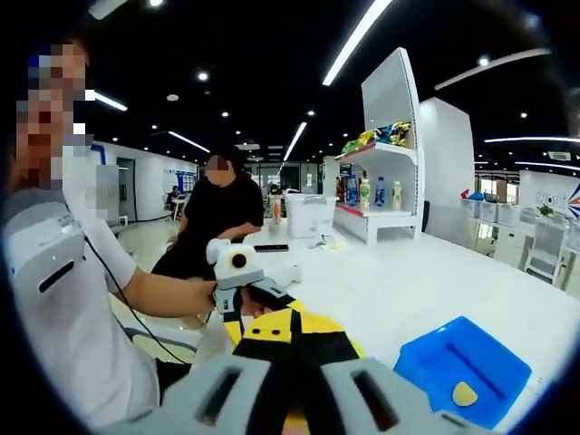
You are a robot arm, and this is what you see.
Query: Is it the point at column 272, row 324 or the point at column 446, row 153 that's farther from the camera?
Result: The point at column 446, row 153
Query: What's the length of the vector from the point at column 456, row 273 to the point at column 383, row 167?
Result: 897 mm
Query: I need to know: is the point at column 336, row 86 nearer the camera than the point at column 365, row 208 is? (Y/N)
Result: N
Query: For my depth test, please say which of the point at column 452, row 300 and the point at column 456, row 273 is the farther object.
Result: The point at column 456, row 273
Query: dist the point at column 272, row 324 to the point at column 365, row 208?
Result: 1019 mm
Query: What's the range from the camera to the point at column 383, row 167?
Result: 1220 mm
Query: If you stretched a string from the point at column 446, row 153 straight to the point at column 452, row 300, how long would it be?
Result: 2617 mm
